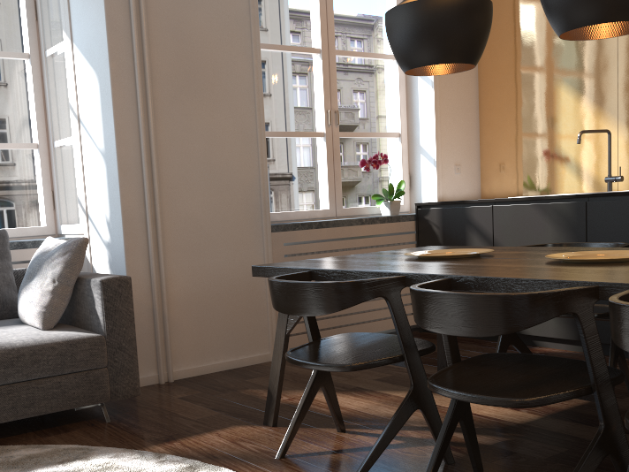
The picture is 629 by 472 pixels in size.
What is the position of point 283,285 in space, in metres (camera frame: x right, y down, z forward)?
(-0.11, 0.16, 2.61)

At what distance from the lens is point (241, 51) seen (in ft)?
14.9

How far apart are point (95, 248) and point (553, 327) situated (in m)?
2.66

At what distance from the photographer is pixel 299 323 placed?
4.82 meters

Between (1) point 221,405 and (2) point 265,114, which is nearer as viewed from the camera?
(1) point 221,405

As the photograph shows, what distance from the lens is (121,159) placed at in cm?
406

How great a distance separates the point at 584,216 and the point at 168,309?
7.63 feet

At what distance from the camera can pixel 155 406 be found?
367 cm

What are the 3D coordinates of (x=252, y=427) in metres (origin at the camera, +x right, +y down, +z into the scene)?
(-0.26, 0.81, 3.23)

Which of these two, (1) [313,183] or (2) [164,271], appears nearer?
(2) [164,271]

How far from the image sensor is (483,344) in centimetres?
486

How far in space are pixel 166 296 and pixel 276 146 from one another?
48963 millimetres

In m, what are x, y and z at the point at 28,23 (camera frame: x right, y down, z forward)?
(-1.71, -1.26, 4.71)

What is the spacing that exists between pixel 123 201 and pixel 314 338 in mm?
1588

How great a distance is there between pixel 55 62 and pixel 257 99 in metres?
25.4

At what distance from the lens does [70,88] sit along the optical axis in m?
4.44

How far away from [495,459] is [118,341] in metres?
1.69

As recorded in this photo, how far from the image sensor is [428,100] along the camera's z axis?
554 centimetres

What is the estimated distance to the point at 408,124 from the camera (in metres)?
5.70

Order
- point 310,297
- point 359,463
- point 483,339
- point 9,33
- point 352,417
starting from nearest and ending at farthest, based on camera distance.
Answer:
point 310,297
point 359,463
point 352,417
point 483,339
point 9,33

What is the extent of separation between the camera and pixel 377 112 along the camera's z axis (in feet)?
201

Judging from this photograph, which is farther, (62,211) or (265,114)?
(265,114)

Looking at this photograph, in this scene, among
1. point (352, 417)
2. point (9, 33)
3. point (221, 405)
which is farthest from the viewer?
point (9, 33)
